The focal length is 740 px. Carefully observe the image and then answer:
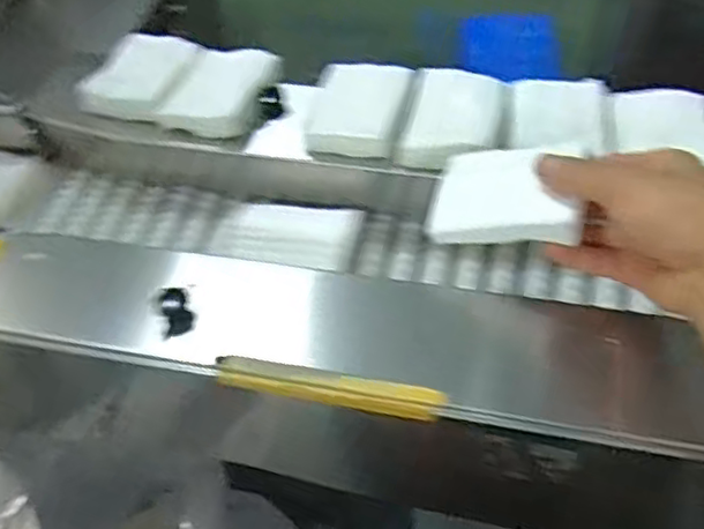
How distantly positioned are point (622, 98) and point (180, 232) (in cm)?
39.2

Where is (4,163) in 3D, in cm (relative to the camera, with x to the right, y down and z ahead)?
(-32.9, -9.6, 69.7)

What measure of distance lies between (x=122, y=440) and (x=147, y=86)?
48.0 cm

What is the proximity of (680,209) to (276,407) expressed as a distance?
441 mm

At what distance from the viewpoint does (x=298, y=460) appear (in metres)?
0.714

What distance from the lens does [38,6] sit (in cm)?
90.9

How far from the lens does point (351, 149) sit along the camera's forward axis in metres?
0.591

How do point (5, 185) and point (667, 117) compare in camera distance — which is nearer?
point (667, 117)

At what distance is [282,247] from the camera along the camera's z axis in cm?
62.3

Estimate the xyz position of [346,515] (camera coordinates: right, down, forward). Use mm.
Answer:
(-6, 303, 887)

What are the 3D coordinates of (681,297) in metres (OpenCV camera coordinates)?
(0.179, 0.018, 0.400)

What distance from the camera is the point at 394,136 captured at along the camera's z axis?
58.5cm

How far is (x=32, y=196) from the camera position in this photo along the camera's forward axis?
0.687 m

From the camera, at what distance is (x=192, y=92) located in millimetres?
649

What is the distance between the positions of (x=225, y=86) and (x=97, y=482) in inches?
21.19

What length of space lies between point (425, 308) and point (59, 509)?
21.52 inches

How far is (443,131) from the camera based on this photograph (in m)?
0.583

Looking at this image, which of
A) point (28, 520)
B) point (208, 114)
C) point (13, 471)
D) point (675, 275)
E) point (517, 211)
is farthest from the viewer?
point (13, 471)

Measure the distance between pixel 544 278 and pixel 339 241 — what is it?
0.167m

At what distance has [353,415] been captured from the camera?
2.354ft

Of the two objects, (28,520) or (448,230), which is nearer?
(448,230)

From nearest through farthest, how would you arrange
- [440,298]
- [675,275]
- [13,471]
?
[675,275] → [440,298] → [13,471]

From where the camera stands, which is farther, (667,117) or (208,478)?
(208,478)
